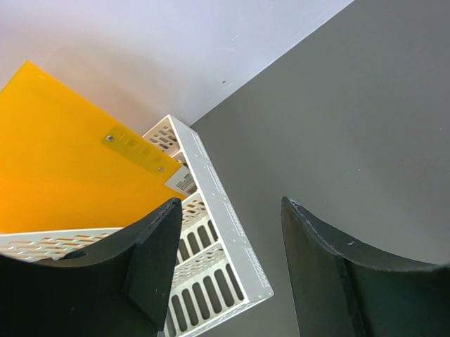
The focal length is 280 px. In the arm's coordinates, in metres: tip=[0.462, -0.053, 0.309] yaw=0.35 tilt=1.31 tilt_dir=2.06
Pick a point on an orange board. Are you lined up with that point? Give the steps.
Orange board: at (77, 170)
Spot straight below the gripper: (330, 253)
Gap right in the image ≈ -0.268 m
Gap up in the image ≈ 0.100 m
Image right, in the arm's axes = (cos(yaw), sin(yaw)) = (cos(0.35), sin(0.35)) = (0.939, 0.343)
Image up, in the arm's axes = (-sin(yaw), cos(yaw)) = (-0.343, 0.939)
Move = gap right × image right + gap up × image up = -0.268 × (0.939, 0.343) + 0.100 × (-0.343, 0.939) = (-0.286, 0.002) m
New position = tip + move = (0.462, -0.053) + (-0.286, 0.002) = (0.176, -0.051) m
Distance to move = √((-0.286)² + 0.002²) = 0.286 m
Lined up (within 0.02 m)? 0.286 ≥ 0.02, so no
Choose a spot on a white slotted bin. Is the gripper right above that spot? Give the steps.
White slotted bin: at (221, 281)
Spot straight below the gripper: (330, 253)
Gap right in the image ≈ -0.172 m
Gap up in the image ≈ -0.033 m
Image right, in the arm's axes = (cos(yaw), sin(yaw)) = (cos(0.35), sin(0.35)) = (0.939, 0.343)
Image up, in the arm's axes = (-sin(yaw), cos(yaw)) = (-0.343, 0.939)
Move = gap right × image right + gap up × image up = -0.172 × (0.939, 0.343) + (-0.033) × (-0.343, 0.939) = (-0.150, -0.090) m
New position = tip + move = (0.462, -0.053) + (-0.150, -0.090) = (0.312, -0.143) m
Distance to move = √((-0.150)² + (-0.090)²) = 0.175 m
Lined up (within 0.02 m)? 0.175 ≥ 0.02, so no
